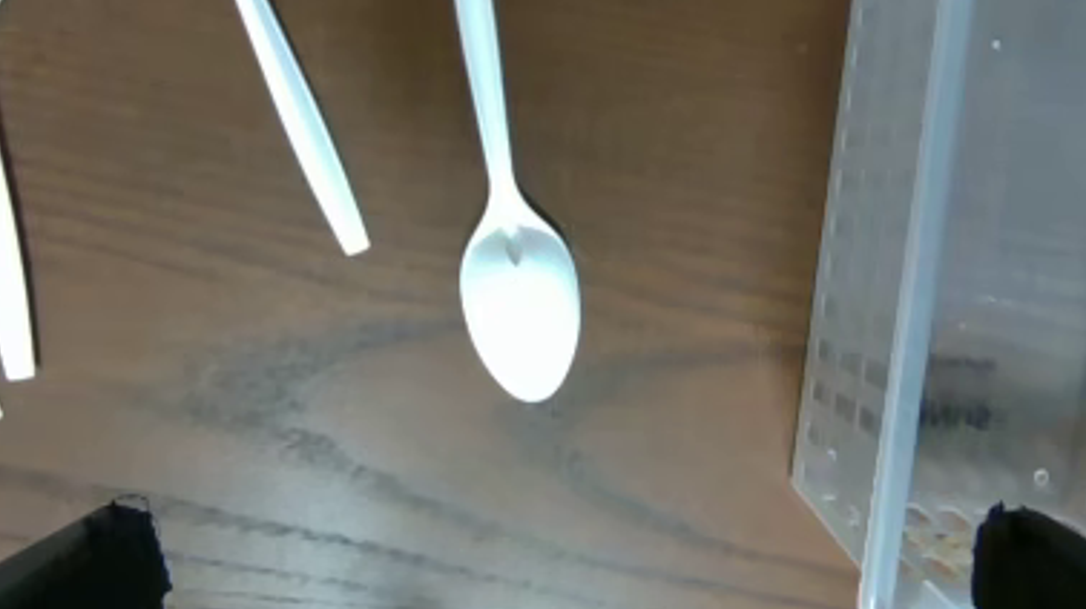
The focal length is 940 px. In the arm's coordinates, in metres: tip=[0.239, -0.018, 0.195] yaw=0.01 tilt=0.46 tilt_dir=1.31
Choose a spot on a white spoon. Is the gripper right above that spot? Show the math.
White spoon: at (524, 311)
Where the gripper would land: (471, 324)
Gap right in the picture: about 0.017 m
Gap up in the picture: about 0.004 m
Picture right, in the arm's axes = (cos(yaw), sin(yaw)) = (cos(0.01), sin(0.01)) = (1.000, 0.010)
Picture up, in the arm's axes = (-sin(yaw), cos(yaw)) = (-0.010, 1.000)
Move = gap right * picture right + gap up * picture up = 0.017 * (1.000, 0.010) + 0.004 * (-0.010, 1.000) = (0.017, 0.004) m
Goal = tip + move = (0.239, -0.018) + (0.017, 0.004) = (0.256, -0.014) m
Distance to move = sqrt(0.017^2 + 0.004^2) = 0.017 m
Lined up (within 0.02 m)? 0.017 < 0.02, so yes
